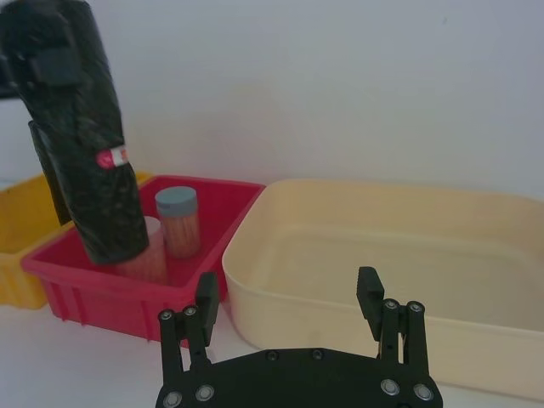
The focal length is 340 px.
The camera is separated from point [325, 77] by 0.405 metres.
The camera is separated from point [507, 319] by 0.321 metres.
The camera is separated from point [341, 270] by 0.381 metres.
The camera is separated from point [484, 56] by 0.350 metres.
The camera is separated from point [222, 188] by 0.447 metres.
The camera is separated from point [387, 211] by 0.419 metres.
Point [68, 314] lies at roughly 0.316 metres from the camera.
